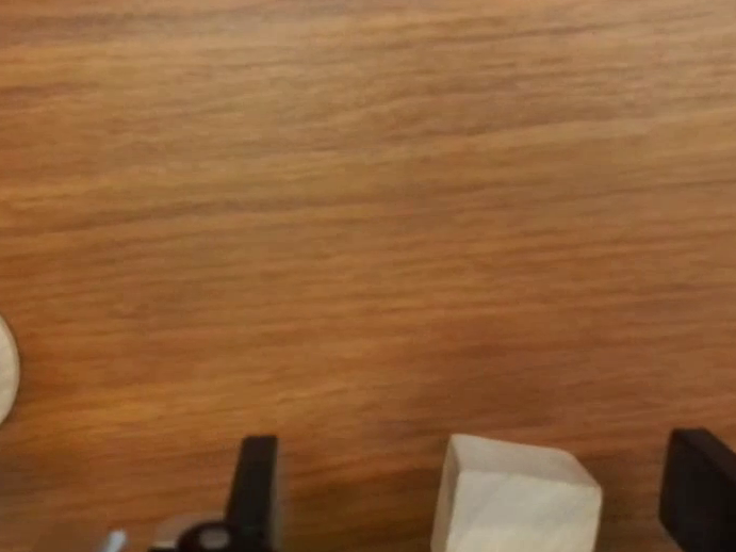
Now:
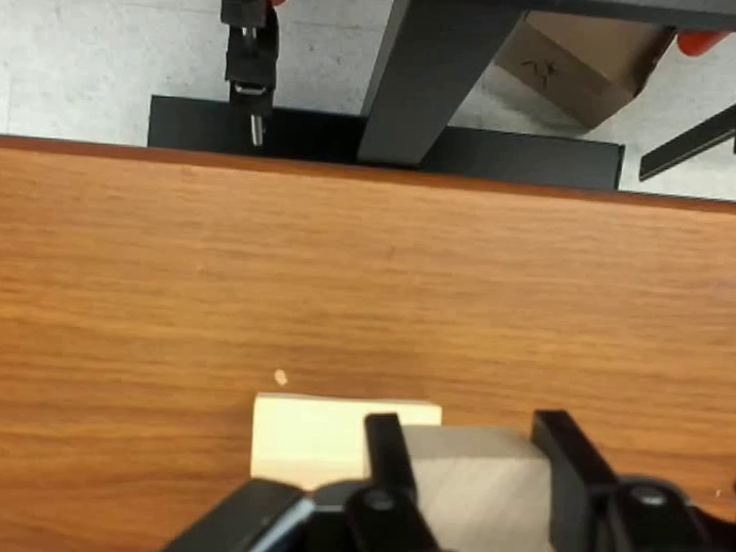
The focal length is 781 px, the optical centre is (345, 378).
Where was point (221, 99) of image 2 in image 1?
out of view
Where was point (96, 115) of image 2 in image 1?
out of view
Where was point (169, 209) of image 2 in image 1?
out of view
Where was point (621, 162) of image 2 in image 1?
out of view
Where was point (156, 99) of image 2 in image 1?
out of view
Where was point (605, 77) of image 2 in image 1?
out of view
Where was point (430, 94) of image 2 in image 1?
out of view
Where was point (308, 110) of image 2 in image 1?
out of view
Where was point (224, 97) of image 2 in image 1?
out of view
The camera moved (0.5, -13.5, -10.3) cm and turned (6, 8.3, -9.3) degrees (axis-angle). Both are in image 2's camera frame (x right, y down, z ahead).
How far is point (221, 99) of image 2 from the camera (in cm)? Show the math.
Same point in image 1: out of view, so can't triangulate
Estimated depth ≈ 98.5 cm
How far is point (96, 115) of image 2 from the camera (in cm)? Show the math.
Same point in image 1: out of view, so can't triangulate
Estimated depth ≈ 98.0 cm
